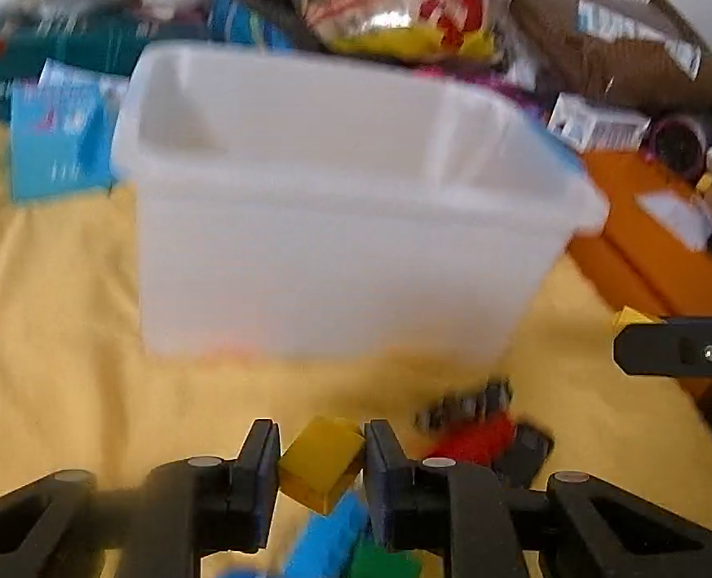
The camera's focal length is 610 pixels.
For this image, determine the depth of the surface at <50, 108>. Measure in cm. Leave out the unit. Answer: 42.5
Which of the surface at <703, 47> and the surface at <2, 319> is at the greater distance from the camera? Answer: surface at <703, 47>
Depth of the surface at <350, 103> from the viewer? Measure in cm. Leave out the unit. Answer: 43.4
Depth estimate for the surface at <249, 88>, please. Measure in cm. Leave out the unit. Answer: 41.0
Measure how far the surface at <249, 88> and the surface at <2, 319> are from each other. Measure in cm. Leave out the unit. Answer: 22.9
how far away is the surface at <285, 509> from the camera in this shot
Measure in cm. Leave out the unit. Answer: 28.7
